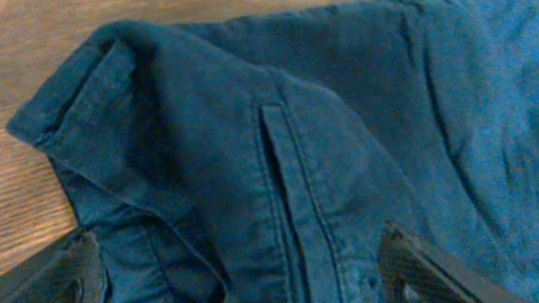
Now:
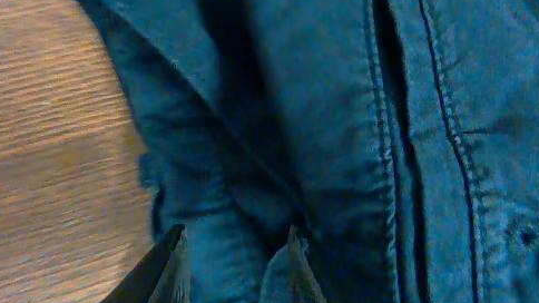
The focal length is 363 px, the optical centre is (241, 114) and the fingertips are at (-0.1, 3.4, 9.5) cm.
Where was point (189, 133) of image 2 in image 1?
[128, 232]
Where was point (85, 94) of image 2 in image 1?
[33, 208]
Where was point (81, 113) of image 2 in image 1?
[30, 226]
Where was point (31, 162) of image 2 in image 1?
out of view
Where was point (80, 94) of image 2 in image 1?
[29, 209]
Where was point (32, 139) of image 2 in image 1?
out of view
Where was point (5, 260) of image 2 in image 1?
out of view
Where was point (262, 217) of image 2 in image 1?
[193, 294]
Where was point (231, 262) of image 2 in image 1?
out of view
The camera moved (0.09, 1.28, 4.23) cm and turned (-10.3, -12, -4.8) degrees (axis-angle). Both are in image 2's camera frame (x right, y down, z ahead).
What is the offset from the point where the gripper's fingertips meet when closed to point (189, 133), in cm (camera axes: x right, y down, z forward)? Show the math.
In image 1: (128, 232)
Lens distortion: small
Without the rotation = (128, 232) rotated by (10.3, 12, 4.8) degrees = (204, 154)
Parallax in y = 154 - 133 = 21 px
Pixels from centre = 154 - 114 = 40 px
Depth = (focal length * move down - pixels from centre * move ahead) / parallax = (363 * 1.28 - 40 * 4.23) / 21 = (464.64 - 169.2) / 21 = 295.44 / 21 = 14.1 cm
Right of the camera = (x - centre x) * depth / focal length = (189 - 241) * 14.1 / 363 = -2.0 cm
Down from the camera = (y - centre y) * depth / focal length = (133 - 114) * 14.1 / 363 = 0.7 cm
From the fingertips = (right, down, depth) - fingertips = (-2.0, 0.7, 14.1) - (-0.1, 3.4, 9.5) = (-1.9, -2.7, 4.6) cm
Would closing now pinch that exact spot? no
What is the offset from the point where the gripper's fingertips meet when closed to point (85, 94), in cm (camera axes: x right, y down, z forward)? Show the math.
In image 1: (33, 208)
Lens distortion: small
Without the rotation = (33, 208) rotated by (10.3, 12, 4.8) degrees = (124, 123)
Parallax in x = 124 - 85 = 39 px
Pixels from centre = 124 - 241 = -117 px
Depth = (focal length * move right - pixels from centre * move ahead) / parallax = (363 * 0.09 - (-117) * 4.23) / 39 = (32.67 - (-494.91)) / 39 = 527.58 / 39 = 13.5 cm
Right of the camera = (x - centre x) * depth / focal length = (85 - 241) * 13.5 / 363 = -5.8 cm
Down from the camera = (y - centre y) * depth / focal length = (94 - 114) * 13.5 / 363 = -0.7 cm
From the fingertips = (right, down, depth) - fingertips = (-5.8, -0.7, 13.5) - (-0.1, 3.4, 9.5) = (-5.7, -4.1, 4.0) cm
Would closing now pinch that exact spot? no
